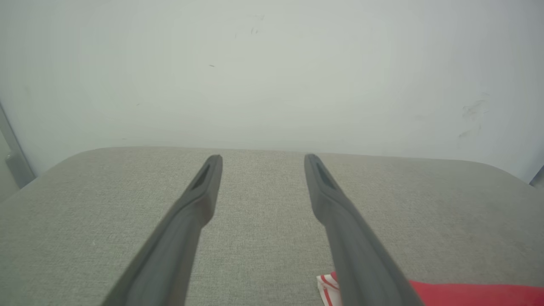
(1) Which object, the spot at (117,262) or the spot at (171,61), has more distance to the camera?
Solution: The spot at (171,61) is farther.
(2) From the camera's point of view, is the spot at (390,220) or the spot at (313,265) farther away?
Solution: I think the spot at (390,220).
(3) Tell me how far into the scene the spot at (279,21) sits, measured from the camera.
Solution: The camera is 20.2 in from the spot at (279,21).
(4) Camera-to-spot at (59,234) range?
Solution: 9.7 in or so.
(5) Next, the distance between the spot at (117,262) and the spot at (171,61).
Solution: Best guess: 18.8 in.
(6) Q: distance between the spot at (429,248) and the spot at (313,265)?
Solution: I get 6.6 in.
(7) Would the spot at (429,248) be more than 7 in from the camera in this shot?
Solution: yes
